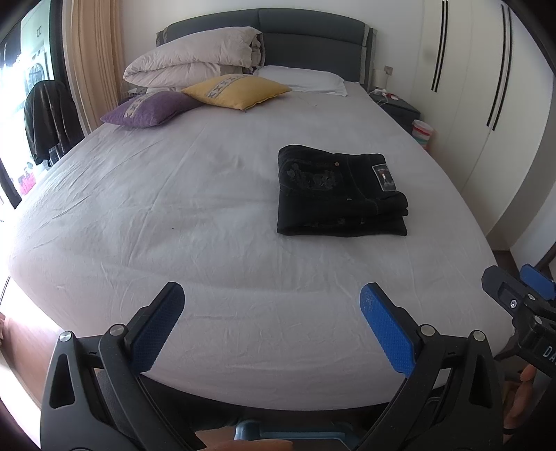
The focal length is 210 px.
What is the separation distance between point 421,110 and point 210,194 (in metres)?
2.144

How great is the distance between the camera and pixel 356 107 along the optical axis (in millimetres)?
1022

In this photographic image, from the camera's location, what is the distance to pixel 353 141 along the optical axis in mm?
696

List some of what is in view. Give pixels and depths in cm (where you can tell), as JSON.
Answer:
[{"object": "dark jacket", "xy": [49, 121]}, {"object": "white pillow", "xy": [302, 78], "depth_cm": 128.7}, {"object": "folded duvet", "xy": [195, 64], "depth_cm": 111.7}, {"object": "white bed sheet", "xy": [195, 215], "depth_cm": 41.2}, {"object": "yellow cushion", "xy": [236, 91], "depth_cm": 87.1}, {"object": "purple cushion", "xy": [149, 109], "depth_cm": 74.7}]

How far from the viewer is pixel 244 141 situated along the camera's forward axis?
0.647 meters

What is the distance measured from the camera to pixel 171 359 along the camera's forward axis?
0.724ft

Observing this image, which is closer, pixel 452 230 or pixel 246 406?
pixel 246 406

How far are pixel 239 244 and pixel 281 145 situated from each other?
396 mm

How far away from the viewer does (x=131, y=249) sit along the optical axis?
0.346 meters

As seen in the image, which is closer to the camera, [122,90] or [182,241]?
[182,241]

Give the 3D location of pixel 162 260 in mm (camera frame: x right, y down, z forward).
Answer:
(-192, 58, 334)

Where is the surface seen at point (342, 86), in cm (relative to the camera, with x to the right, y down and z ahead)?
(54.6, -108.5, 132.0)

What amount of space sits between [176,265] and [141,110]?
872mm

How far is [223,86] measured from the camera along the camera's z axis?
884 mm

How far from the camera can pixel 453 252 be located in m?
0.347

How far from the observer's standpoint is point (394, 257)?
34.4 cm

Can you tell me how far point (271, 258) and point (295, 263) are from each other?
4.0 centimetres
